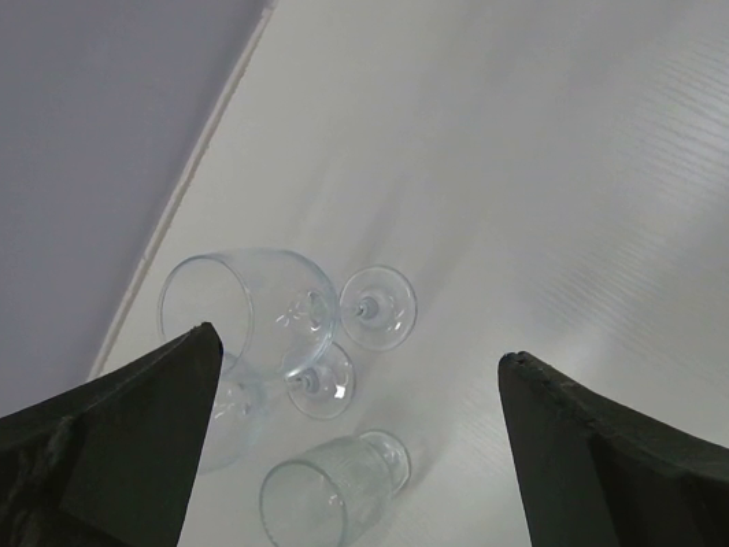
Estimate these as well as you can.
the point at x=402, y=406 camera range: 427 millimetres
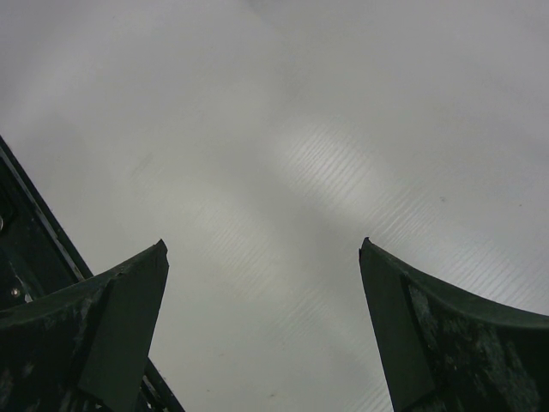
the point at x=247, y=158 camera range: 350 millimetres
